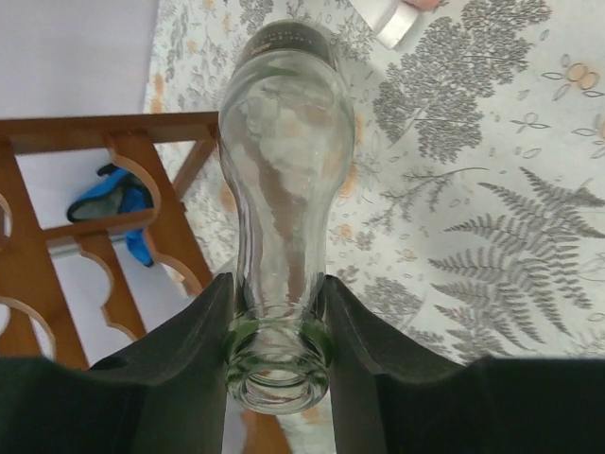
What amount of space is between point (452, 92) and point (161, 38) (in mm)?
424

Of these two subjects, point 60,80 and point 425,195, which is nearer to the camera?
point 425,195

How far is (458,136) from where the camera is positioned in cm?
28.5

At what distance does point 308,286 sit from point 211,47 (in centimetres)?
41.7

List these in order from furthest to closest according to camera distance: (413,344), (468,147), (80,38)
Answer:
(80,38)
(468,147)
(413,344)

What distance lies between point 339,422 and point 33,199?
668 mm

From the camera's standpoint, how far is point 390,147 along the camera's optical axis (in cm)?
32.5

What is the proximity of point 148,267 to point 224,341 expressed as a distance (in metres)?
0.68

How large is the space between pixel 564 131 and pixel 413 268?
0.14 metres

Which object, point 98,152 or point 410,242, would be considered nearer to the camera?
point 410,242

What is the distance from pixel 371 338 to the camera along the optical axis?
0.288 feet

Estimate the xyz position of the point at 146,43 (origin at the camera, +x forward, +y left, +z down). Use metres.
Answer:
(0.556, 0.217, -0.255)

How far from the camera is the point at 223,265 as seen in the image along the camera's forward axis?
547mm

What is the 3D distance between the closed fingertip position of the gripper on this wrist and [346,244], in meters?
0.24

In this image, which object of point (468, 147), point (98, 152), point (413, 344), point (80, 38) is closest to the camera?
point (413, 344)

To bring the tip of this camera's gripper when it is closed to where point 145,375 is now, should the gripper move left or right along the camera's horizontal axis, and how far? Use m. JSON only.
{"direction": "left", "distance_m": 0.017}

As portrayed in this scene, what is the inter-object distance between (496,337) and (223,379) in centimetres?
24.9

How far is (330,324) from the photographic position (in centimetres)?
11.5

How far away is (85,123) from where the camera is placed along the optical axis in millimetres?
337

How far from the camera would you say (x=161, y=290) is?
71.3 cm

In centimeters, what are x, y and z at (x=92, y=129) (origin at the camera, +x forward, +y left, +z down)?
(33.8, 17.9, -8.3)

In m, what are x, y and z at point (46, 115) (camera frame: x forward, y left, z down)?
(0.535, 0.347, -0.151)

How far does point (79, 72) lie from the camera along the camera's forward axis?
52.5cm

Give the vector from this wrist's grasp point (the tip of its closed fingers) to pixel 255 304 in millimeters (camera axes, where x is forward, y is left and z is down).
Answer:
(-26, 6, 3)

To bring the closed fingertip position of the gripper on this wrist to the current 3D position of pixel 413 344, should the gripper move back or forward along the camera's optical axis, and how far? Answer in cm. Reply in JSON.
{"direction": "back", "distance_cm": 6.4}

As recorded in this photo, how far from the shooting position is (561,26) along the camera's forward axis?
231mm

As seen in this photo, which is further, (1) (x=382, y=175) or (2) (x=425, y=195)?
(1) (x=382, y=175)
